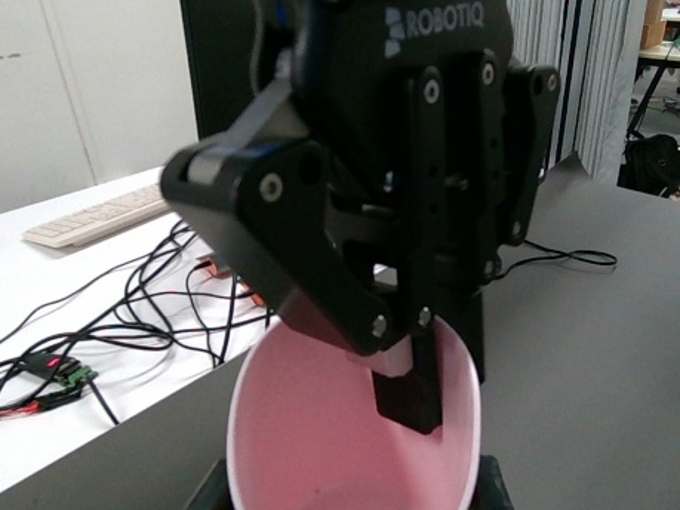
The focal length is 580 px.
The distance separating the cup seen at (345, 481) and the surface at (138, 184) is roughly 1158 mm.
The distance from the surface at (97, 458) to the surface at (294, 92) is 534 mm.
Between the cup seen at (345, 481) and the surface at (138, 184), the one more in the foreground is the cup seen at (345, 481).
